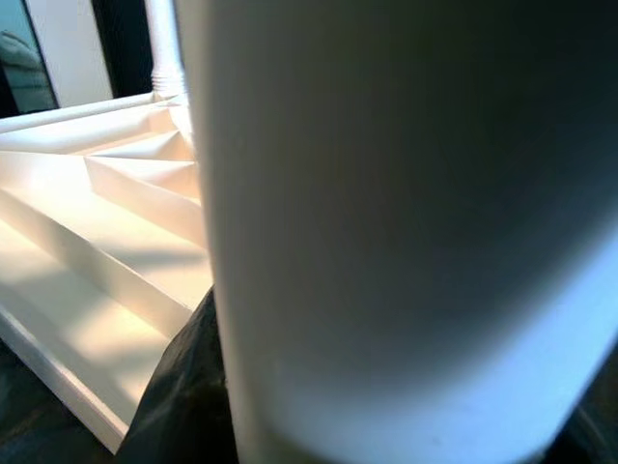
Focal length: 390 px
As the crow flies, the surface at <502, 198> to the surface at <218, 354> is 5 cm.
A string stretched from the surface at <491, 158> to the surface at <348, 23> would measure 2 cm.
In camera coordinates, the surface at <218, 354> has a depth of 6 cm.
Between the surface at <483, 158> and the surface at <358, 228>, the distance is 2 cm.
